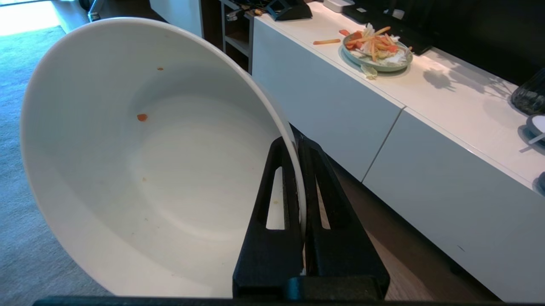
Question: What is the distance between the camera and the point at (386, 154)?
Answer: About 73.0 cm from the camera.

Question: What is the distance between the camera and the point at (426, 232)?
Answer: About 74.4 cm from the camera.

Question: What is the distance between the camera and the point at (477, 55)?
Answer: About 80.0 cm from the camera.

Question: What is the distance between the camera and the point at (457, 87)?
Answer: About 71.6 cm from the camera.

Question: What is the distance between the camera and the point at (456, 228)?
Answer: About 66.6 cm from the camera.

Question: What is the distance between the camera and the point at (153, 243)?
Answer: About 16.0 cm from the camera.

